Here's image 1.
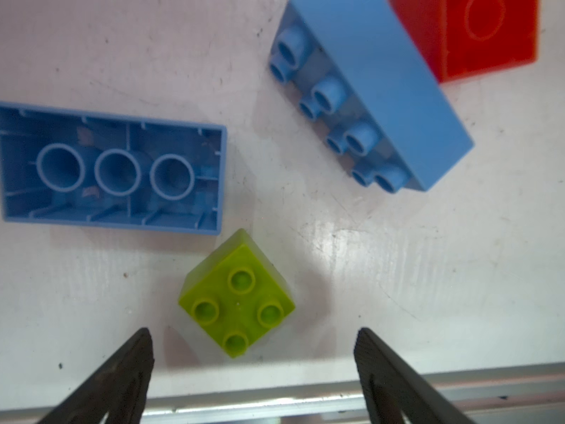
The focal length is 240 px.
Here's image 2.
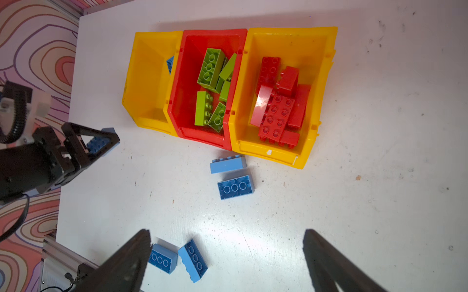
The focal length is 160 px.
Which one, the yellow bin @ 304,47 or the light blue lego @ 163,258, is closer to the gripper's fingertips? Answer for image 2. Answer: yellow bin
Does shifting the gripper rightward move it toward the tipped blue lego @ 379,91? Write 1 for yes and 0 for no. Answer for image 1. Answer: 1
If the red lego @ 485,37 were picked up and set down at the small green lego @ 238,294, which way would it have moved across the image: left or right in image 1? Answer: left
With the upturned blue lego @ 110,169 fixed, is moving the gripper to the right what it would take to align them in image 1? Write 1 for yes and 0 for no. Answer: 0
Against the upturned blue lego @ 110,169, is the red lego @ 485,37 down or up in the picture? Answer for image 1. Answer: up
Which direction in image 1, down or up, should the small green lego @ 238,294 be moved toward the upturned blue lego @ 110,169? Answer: up
